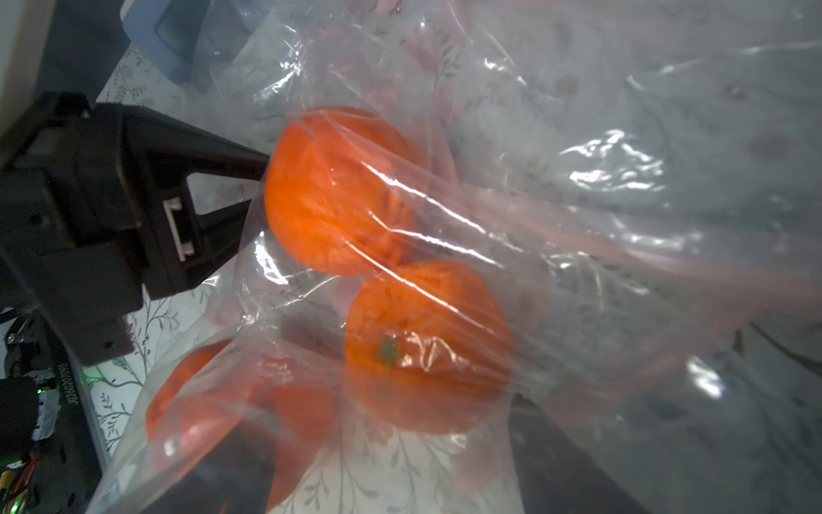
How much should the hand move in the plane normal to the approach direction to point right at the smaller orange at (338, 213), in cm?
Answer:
left by 2.6, then up by 4.9
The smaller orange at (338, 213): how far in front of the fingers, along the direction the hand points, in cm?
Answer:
5.0
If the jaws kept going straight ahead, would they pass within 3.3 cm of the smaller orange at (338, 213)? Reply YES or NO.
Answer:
NO
